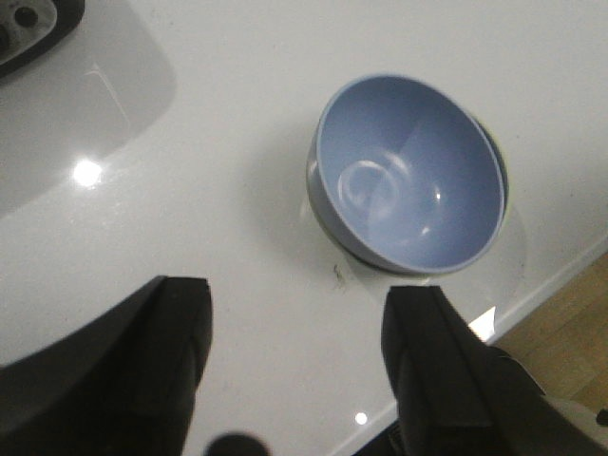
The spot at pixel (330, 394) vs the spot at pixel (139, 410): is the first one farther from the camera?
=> Yes
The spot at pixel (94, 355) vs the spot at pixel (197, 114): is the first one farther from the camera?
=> No
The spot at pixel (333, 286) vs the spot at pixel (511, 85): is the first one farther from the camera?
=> No
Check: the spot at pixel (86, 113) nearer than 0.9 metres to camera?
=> Yes
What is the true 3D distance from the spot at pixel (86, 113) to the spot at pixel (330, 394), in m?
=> Around 0.280 metres, point to point.
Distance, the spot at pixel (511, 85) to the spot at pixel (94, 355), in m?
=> Just about 0.401 metres.
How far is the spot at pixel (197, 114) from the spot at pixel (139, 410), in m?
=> Close to 0.322 metres.
